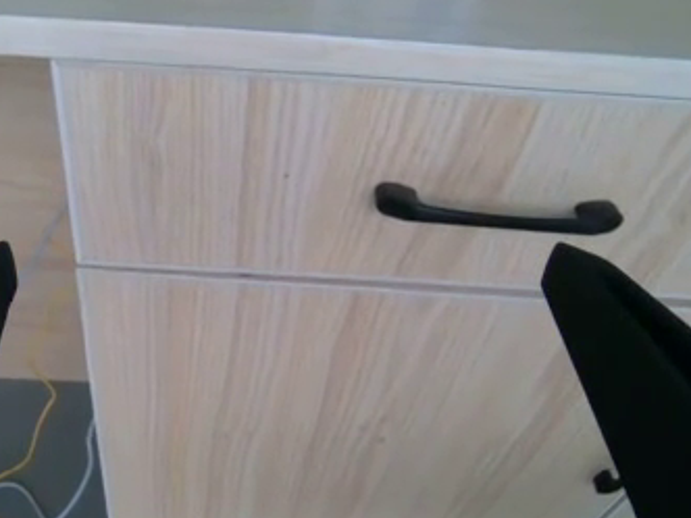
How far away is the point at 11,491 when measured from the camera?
107.3 centimetres

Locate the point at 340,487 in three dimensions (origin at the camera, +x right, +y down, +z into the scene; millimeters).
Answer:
(-4, 189, 564)

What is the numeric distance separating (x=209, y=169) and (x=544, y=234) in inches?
6.79

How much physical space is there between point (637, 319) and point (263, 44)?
0.689 feet

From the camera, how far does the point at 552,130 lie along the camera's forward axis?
0.32m

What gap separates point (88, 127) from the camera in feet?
0.95

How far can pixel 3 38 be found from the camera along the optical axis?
0.871 feet

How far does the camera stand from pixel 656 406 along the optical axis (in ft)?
0.34

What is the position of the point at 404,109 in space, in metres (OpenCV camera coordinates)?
(0.024, -0.063, 0.303)

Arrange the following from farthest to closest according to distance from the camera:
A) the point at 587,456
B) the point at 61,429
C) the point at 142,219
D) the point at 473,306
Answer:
the point at 61,429, the point at 587,456, the point at 473,306, the point at 142,219

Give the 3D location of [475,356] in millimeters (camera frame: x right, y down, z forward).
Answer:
(80, 62, 447)

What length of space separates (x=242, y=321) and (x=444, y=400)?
0.16m

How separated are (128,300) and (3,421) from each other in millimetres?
961

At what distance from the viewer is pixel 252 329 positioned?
15.87 inches

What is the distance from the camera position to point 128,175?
310 millimetres

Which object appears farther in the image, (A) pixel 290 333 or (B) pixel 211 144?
(A) pixel 290 333

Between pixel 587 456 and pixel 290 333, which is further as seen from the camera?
pixel 587 456

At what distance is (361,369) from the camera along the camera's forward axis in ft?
1.46

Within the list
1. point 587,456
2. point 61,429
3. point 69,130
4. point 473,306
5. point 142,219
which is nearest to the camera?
point 69,130

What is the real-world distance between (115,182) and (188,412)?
209mm

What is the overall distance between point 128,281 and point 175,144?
0.316 feet

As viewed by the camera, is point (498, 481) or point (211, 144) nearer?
point (211, 144)

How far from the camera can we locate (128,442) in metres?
0.48
